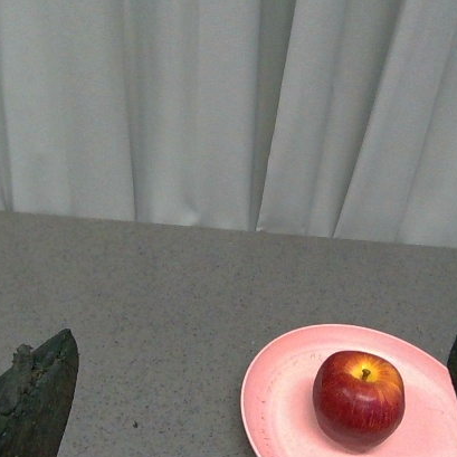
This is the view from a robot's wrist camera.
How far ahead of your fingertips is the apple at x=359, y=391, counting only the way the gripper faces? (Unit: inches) Approx. 7.2 in.
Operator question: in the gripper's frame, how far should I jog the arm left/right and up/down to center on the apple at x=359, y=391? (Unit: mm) Right by 105 mm; down by 203 mm.
